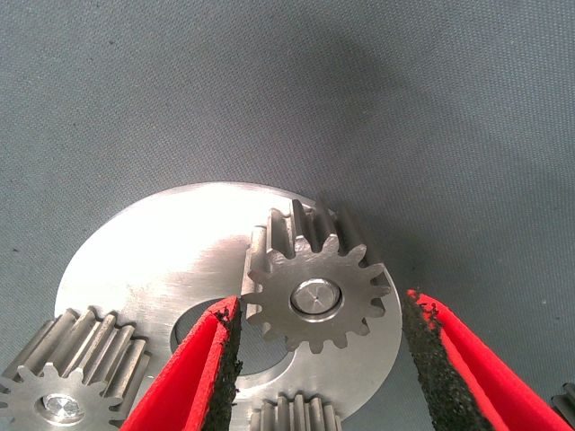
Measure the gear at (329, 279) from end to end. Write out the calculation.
Actual size ≈ 4.0 cm
Opposite edges: (245, 268), (389, 287)
Apparent size = √((389 - 245)² + (287 - 268)²) = 145 px
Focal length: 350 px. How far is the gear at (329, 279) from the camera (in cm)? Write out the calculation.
Depth = focal length · actual size / apparent size = 350 · 4.0 / 145 = 9.7 cm
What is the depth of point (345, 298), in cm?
9.5
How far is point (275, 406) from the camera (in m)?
0.15
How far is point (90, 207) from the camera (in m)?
0.12
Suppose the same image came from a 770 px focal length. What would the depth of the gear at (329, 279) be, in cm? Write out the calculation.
Depth = focal length · actual size / apparent size = 770 · 4.0 / 145 = 21.2 cm
